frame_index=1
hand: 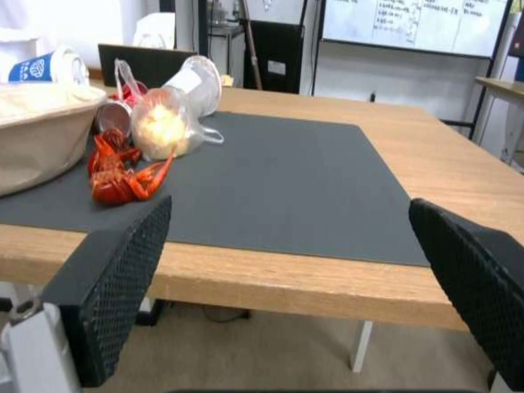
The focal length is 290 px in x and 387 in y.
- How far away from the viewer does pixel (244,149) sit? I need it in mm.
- ~439 mm.
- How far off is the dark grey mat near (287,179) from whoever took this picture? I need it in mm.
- ~365 mm.
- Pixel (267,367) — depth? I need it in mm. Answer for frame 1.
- ~1030 mm.
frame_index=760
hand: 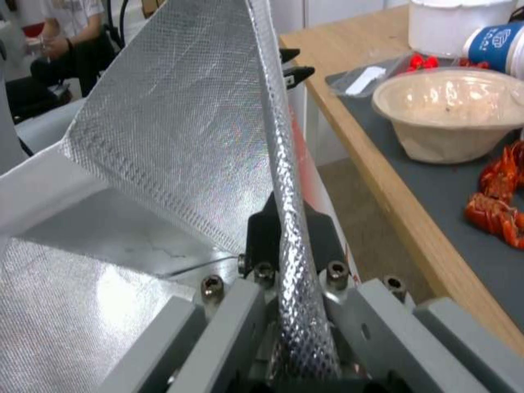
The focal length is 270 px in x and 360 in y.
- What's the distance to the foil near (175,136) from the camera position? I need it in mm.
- ~194 mm.
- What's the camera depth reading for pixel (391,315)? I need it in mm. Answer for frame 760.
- ~74 mm.
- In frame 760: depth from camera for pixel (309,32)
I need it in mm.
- ~856 mm.
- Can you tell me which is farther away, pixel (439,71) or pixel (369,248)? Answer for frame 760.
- Pixel (369,248).
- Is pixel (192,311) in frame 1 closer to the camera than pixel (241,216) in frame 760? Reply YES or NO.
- NO.
